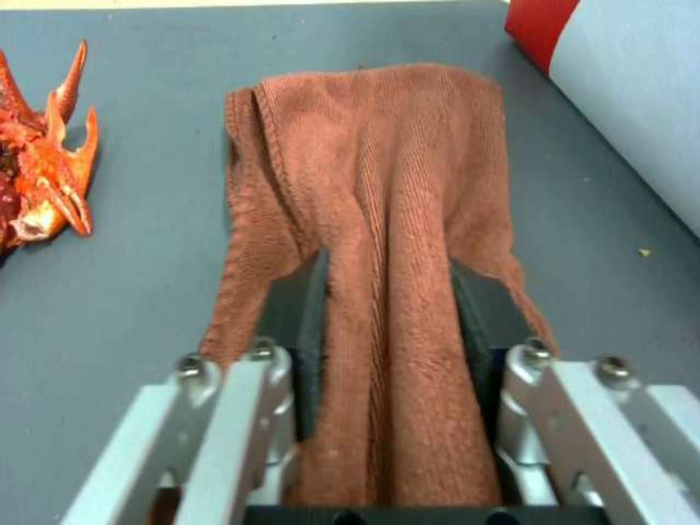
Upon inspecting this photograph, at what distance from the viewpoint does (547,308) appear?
0.436 feet

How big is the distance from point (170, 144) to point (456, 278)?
16.8 cm

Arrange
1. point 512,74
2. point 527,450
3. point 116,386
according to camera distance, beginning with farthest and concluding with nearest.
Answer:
point 512,74 → point 116,386 → point 527,450

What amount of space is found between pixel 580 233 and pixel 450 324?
0.319 feet

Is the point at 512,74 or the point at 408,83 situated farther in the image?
the point at 512,74

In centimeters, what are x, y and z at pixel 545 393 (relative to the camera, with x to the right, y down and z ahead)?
(4.0, 2.0, 7.2)

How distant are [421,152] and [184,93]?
17.1 centimetres

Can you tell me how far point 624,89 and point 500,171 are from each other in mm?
81

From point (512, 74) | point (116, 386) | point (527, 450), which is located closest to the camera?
point (527, 450)

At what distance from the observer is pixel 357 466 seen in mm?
88

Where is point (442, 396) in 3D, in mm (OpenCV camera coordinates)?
(22, 24, 86)

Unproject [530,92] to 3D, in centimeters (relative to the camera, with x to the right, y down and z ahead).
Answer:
(11.5, -8.2, 22.6)

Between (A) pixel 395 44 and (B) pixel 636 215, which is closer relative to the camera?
(B) pixel 636 215

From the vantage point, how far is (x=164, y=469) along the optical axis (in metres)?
0.065

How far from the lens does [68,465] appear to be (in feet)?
0.352

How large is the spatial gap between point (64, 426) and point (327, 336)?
0.292 feet

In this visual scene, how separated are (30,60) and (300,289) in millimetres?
297

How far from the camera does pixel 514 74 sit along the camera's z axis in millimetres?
240

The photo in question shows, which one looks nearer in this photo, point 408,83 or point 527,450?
point 527,450

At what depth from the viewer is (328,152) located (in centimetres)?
15.0

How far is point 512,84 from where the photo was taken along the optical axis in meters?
0.232

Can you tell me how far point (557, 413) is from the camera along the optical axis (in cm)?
6.9

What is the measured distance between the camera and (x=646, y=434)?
0.068 metres
